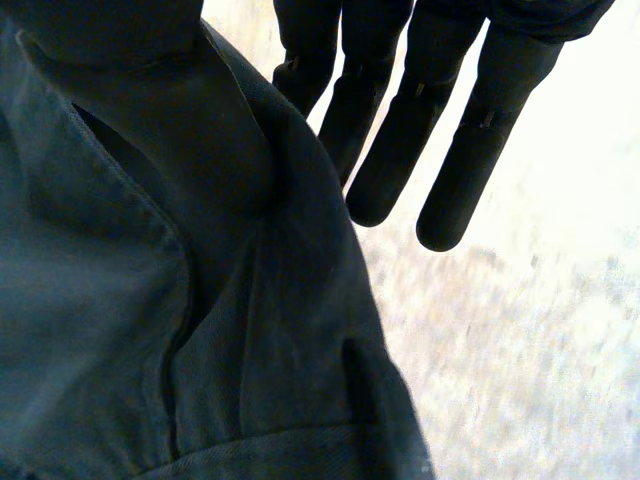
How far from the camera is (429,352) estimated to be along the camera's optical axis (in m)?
0.62

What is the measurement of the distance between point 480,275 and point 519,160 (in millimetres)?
192

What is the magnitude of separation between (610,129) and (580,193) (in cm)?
10.4

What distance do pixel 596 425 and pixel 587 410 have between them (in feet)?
0.07

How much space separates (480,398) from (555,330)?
0.494ft

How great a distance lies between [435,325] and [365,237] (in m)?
0.18

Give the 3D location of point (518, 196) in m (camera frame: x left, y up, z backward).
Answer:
(-0.315, 0.063, -0.612)

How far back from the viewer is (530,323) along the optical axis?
23.13 inches

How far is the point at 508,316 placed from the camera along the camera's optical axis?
23.50 inches

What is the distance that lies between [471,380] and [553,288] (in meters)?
0.18

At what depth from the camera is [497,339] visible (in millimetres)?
598

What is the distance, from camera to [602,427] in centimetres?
54.5

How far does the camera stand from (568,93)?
1.975ft

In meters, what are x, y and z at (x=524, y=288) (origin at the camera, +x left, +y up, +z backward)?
(-0.316, -0.079, -0.595)

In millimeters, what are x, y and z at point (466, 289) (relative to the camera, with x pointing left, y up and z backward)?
(-236, -83, -618)

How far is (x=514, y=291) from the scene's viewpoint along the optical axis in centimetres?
59.8

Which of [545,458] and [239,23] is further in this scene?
[239,23]

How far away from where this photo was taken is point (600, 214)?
57.2cm

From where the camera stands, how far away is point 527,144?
2.023 ft

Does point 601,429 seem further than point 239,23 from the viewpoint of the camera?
No

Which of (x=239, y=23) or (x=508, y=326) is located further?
(x=239, y=23)
